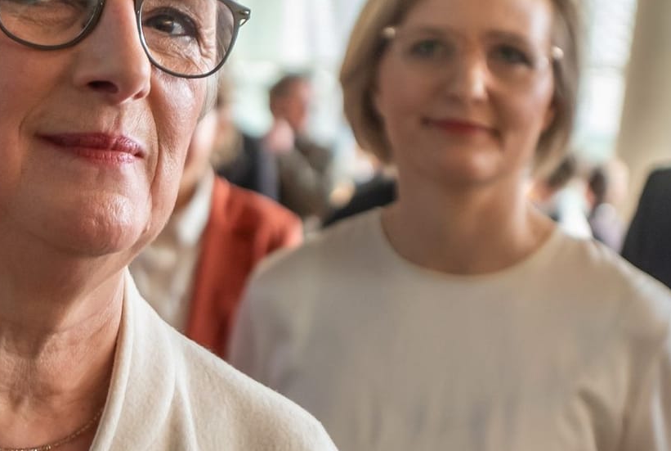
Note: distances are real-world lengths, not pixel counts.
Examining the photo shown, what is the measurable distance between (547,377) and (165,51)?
37.6 inches

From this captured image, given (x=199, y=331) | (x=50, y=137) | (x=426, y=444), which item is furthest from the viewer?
(x=199, y=331)

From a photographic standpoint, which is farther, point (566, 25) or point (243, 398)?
point (566, 25)

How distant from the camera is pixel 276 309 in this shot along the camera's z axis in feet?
7.35

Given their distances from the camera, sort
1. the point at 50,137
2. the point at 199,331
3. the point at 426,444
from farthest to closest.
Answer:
the point at 199,331 → the point at 426,444 → the point at 50,137

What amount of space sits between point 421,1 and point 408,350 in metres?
0.55

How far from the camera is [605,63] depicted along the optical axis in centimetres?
1053

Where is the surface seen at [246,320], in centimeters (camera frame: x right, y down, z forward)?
(-14, 15, 228)

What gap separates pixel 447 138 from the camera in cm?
219

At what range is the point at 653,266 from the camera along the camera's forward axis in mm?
2499

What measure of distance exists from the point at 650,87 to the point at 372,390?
18.1ft

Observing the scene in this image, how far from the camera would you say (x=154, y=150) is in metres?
1.34

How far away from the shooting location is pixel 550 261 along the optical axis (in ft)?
7.20

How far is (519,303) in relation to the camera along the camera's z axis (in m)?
2.15

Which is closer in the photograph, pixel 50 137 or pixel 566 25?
pixel 50 137

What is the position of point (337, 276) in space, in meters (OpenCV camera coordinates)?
(0.00, 0.08, 2.26)

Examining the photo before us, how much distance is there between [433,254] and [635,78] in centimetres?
539

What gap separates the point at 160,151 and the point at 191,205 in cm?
143

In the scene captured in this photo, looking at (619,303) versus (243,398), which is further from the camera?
(619,303)

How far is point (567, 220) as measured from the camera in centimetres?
681

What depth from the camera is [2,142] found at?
128 cm

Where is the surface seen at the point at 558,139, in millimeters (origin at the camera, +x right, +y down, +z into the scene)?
(371, -143, 2399)

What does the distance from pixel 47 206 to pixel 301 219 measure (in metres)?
6.55
